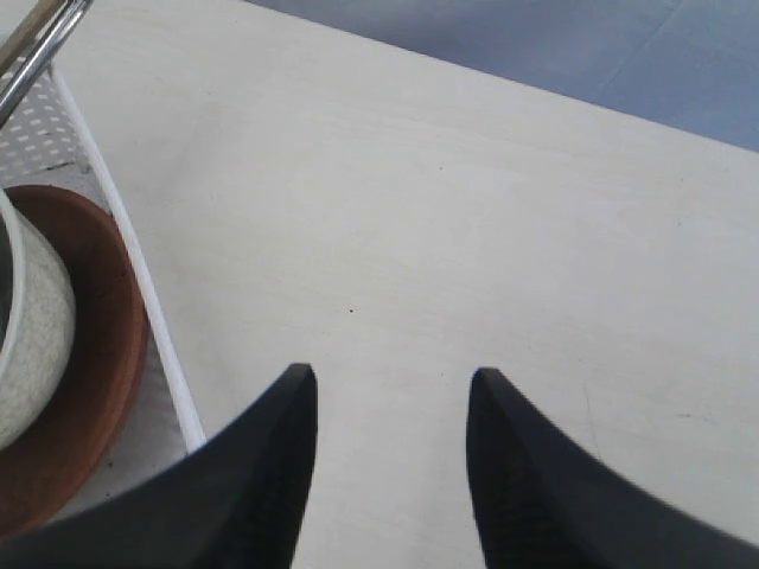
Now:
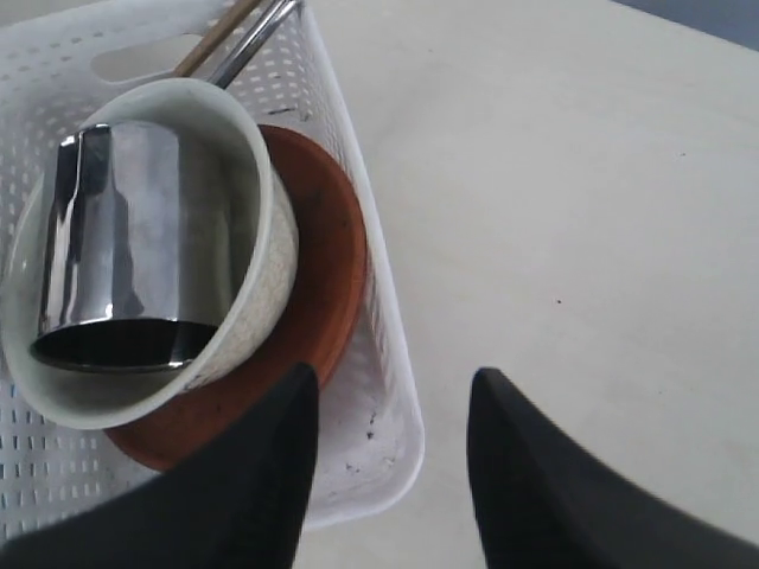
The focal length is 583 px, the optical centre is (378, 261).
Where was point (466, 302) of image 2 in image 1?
[268, 326]
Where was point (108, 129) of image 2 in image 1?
out of view
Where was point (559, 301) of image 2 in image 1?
[350, 310]
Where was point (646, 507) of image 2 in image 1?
on the gripper
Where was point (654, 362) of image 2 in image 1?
[433, 350]
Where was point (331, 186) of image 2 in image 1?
[105, 238]
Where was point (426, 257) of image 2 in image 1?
[226, 290]
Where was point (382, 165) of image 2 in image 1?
[174, 207]
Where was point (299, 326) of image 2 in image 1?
[87, 379]
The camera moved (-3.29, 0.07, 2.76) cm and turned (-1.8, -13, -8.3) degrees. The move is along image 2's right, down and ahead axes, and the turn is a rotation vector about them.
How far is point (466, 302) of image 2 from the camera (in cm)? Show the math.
In image 1: (268, 326)
Lens distortion: small
With the camera's turn undone = (268, 326) rotated by (1.8, 13, 8.3) degrees = (395, 300)
Parallax in x = 395 - 466 = -71 px
Pixels from centre = 395 - 378 = 17 px
Depth = (focal length × move right - pixels from centre × move ahead) / parallax = (583 × (-3.29) - 17 × 2.76) / (-71) = (-1918.07 - 46.92) / (-71) = -1964.99 / (-71) = 27.7 cm
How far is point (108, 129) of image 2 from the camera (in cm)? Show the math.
In image 1: out of view, so can't triangulate
Estimated depth ≈ 21.3 cm
